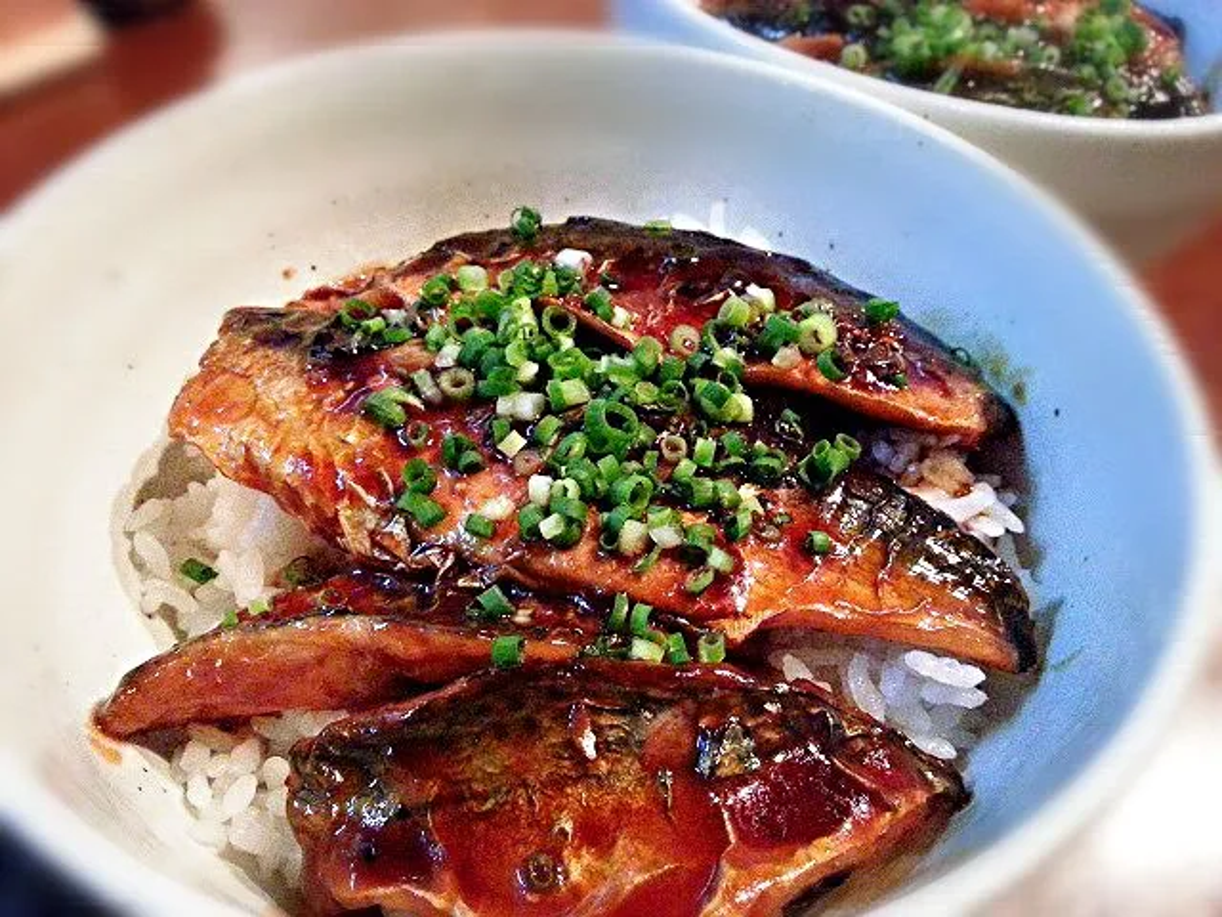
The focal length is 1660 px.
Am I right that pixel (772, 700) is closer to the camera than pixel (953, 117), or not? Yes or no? Yes
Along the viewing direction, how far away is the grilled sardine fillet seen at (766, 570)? 7.7 inches
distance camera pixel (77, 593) 7.7 inches
